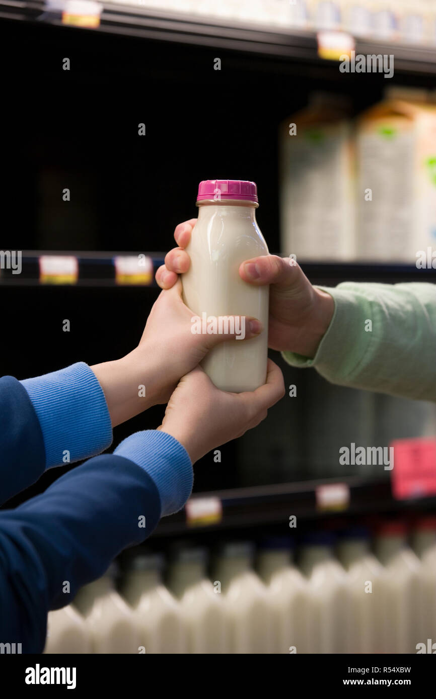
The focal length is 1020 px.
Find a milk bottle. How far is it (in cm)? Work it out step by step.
Position in the image: (224, 280)
Edge pixels: (220, 179), (236, 391)
Size in pixels = sqrt((236 - 220)^2 + (391 - 179)^2) = 213 px
Actual size ≈ 17.4 cm
Distance = focal length * actual size / size in pixels = 1020 * 17.4 / 213 = 83.3 cm
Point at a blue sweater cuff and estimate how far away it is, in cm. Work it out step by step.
Position in the image: (71, 414)
Edge pixels: (61, 369), (80, 458)
Size in pixels = sqrt((80 - 61)^2 + (458 - 369)^2) = 91 px
Actual size ≈ 7.5 cm
Distance = focal length * actual size / size in pixels = 1020 * 7.5 / 91 = 84.1 cm
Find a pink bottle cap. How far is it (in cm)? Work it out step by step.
Position in the image: (227, 190)
Edge pixels: (198, 189), (257, 190)
Size in pixels = sqrt((257 - 198)^2 + (190 - 189)^2) = 59 px
Actual size ≈ 4.8 cm
Distance = focal length * actual size / size in pixels = 1020 * 4.8 / 59 = 83.0 cm
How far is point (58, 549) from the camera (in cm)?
67.3
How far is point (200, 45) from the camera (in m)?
1.132
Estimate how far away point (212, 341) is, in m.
0.834
